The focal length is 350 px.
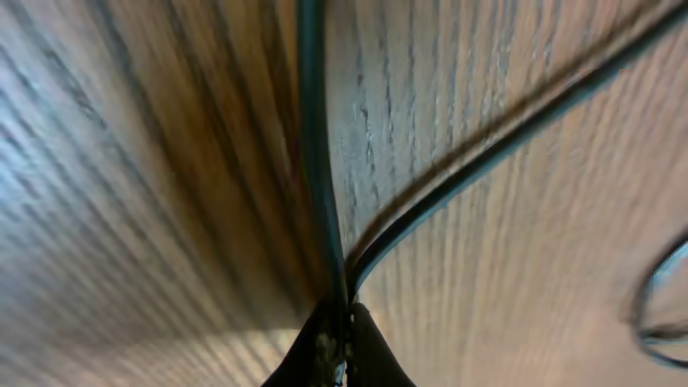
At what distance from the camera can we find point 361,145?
0.069m

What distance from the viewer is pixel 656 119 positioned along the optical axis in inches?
3.81

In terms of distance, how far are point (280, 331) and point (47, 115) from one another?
0.237 feet

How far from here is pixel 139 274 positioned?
7.0 cm

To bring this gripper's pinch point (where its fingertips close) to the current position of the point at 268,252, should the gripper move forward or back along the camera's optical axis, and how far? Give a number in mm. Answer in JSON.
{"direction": "back", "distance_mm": 18}

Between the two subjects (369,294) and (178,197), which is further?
(369,294)

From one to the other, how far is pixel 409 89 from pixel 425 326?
3.48 inches

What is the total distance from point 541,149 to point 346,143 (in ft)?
0.174

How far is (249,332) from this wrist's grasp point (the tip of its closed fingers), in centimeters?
2.5

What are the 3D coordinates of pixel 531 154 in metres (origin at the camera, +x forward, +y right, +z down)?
(0.087, 0.047, -0.010)

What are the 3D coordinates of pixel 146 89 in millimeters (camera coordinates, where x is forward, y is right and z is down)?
(51, -29, -15)

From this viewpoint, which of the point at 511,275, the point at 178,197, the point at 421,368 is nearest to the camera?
the point at 178,197

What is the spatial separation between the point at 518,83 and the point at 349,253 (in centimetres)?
5.3

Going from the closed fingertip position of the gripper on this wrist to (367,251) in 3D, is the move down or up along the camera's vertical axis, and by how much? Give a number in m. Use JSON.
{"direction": "up", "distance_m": 0.020}

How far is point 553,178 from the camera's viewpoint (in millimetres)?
97

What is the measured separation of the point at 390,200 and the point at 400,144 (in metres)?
0.014

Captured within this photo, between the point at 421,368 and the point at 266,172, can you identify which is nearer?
the point at 266,172

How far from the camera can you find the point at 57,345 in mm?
74

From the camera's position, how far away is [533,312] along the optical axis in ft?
0.485

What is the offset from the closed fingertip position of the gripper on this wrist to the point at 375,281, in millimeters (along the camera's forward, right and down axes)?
(1, 9, -10)

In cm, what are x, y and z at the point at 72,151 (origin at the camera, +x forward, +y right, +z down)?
(5.2, -4.1, -0.7)

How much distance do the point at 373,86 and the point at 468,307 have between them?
95mm

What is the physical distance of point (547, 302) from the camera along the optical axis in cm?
14.7

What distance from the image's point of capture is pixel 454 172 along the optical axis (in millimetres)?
82

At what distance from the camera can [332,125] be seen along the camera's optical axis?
0.212 feet

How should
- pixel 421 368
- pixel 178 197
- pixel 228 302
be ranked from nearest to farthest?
pixel 178 197 → pixel 228 302 → pixel 421 368

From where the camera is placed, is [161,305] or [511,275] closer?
[161,305]
